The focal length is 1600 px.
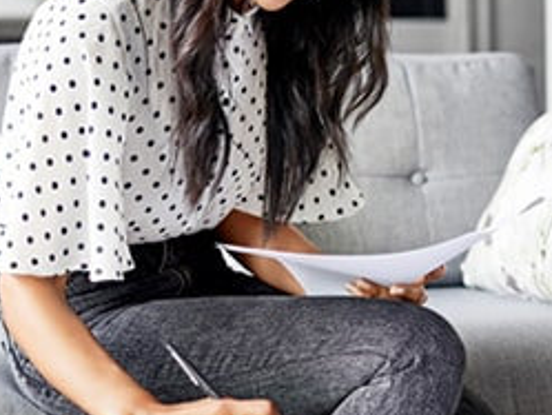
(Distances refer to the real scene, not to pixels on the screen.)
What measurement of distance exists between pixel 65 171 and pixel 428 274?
0.49m

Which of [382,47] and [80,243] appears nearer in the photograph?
[80,243]

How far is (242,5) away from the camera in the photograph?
1860 mm

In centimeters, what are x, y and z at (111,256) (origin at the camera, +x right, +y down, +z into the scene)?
(-17, 5, 162)

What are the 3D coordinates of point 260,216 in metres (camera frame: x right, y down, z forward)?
(-0.02, 0.01, 2.04)

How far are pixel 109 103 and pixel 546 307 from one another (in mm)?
1024

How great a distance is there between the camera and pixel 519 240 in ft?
8.26

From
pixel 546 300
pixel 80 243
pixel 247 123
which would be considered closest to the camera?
pixel 80 243

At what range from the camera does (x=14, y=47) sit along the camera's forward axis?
2.79m

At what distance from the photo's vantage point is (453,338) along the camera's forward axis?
177 centimetres

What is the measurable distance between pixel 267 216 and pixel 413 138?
2.77 ft

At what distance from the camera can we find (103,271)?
161 centimetres

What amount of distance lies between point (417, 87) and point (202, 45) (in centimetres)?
117

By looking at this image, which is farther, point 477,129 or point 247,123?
point 477,129

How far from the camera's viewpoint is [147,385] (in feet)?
5.86

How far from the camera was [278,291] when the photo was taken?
206 centimetres

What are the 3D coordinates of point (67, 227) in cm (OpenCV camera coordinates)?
(-21, 2, 161)

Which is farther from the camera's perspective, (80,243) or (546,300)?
(546,300)

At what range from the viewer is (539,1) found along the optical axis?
263 inches

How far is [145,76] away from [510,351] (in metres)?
0.74

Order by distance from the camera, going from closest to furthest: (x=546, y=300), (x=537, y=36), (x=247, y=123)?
(x=247, y=123), (x=546, y=300), (x=537, y=36)

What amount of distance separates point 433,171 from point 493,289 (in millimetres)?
282

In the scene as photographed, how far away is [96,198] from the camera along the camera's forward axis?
162 cm
